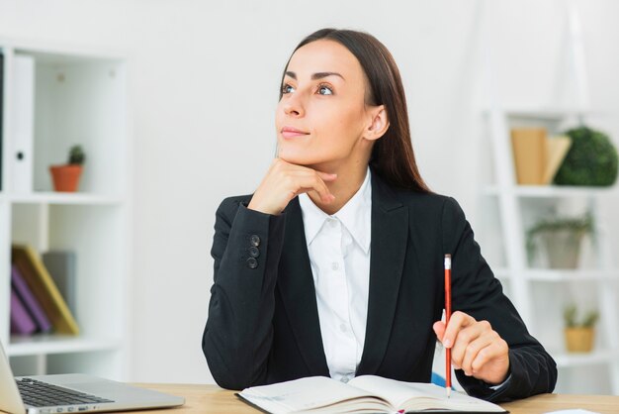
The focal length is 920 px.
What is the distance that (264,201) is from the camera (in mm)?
1669

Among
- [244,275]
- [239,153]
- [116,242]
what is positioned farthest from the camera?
[239,153]

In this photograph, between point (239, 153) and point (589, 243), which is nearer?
point (239, 153)

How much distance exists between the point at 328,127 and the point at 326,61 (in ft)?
0.46

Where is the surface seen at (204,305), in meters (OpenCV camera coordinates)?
(-0.37, 0.34, 3.21)

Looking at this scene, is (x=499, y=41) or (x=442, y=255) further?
(x=499, y=41)

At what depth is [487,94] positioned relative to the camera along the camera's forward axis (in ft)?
12.4

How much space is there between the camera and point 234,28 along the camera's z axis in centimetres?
325

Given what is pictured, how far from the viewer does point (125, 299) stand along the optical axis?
8.75 ft

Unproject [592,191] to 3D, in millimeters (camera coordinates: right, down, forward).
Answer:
(1150, -62, 3727)

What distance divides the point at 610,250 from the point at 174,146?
7.05 ft

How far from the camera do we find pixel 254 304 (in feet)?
5.37

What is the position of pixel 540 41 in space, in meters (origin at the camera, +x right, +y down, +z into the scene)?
(1.01, -0.72, 4.01)

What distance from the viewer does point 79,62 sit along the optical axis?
9.05 feet

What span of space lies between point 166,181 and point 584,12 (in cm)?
216

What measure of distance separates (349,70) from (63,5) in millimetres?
1393

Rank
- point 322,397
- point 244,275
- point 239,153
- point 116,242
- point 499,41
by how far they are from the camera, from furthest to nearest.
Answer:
point 499,41 → point 239,153 → point 116,242 → point 244,275 → point 322,397

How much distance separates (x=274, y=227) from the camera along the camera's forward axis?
164 cm

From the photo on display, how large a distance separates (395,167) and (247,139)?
1343 millimetres

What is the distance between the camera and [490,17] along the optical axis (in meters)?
3.86

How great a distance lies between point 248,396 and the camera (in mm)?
1429

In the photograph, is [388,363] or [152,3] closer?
[388,363]

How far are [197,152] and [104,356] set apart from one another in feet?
2.69
